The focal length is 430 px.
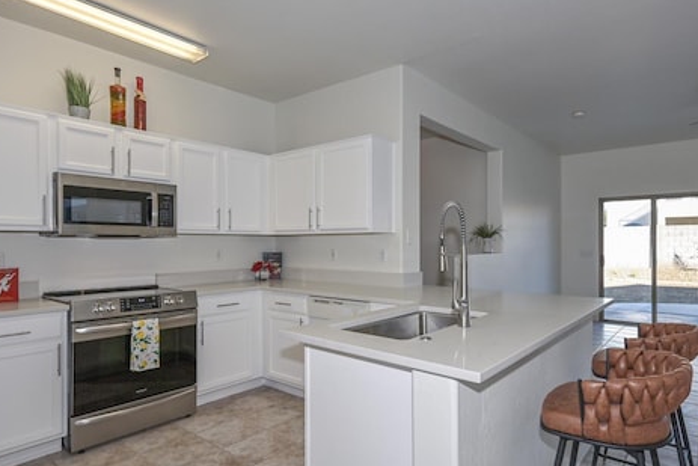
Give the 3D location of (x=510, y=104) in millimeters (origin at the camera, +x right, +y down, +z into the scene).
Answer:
(1812, -1422, 4655)

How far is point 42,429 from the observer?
8.84ft

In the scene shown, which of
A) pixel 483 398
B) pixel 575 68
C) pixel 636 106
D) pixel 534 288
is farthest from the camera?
pixel 534 288

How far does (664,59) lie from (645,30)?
2.17ft

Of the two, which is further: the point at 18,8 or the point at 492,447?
the point at 18,8

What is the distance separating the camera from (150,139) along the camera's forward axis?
11.3ft

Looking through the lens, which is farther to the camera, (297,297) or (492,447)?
(297,297)

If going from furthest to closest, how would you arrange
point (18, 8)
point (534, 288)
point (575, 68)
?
1. point (534, 288)
2. point (575, 68)
3. point (18, 8)

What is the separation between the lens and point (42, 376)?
2.69 m

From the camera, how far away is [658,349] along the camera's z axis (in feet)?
6.94

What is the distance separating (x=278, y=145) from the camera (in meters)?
4.77

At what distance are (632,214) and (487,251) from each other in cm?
320

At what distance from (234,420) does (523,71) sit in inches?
148

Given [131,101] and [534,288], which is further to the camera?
[534,288]

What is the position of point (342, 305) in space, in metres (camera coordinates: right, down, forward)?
(-0.03, 0.55, 3.24)

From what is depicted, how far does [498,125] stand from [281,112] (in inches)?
102

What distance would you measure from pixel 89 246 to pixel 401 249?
245cm

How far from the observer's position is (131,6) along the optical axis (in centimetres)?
294

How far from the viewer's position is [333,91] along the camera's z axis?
422 cm

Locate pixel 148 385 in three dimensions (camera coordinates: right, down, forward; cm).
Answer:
(-135, 105, 304)

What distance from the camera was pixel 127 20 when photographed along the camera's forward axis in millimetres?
3032

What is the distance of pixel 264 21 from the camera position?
10.0 ft

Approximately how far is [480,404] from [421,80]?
10.4ft
